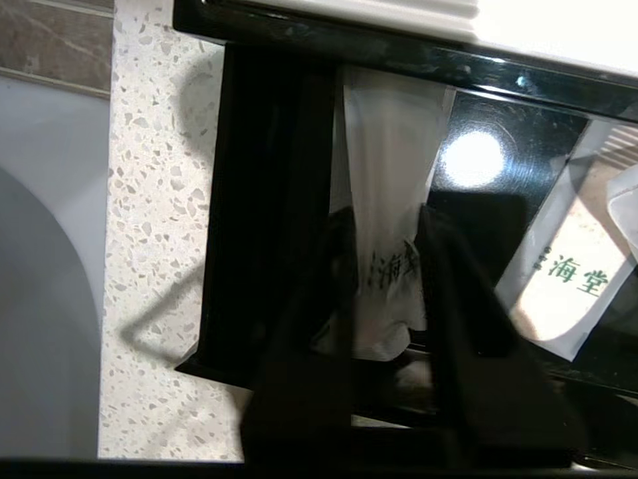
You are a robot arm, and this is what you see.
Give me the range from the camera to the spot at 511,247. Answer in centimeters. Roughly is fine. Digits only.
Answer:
15
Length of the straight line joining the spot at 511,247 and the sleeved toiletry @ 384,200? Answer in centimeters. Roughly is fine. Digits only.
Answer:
6
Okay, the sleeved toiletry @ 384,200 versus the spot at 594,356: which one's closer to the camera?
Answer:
sleeved toiletry @ 384,200
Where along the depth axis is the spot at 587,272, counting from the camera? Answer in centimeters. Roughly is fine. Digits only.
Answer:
14
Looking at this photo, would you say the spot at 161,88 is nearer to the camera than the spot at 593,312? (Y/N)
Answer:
N.
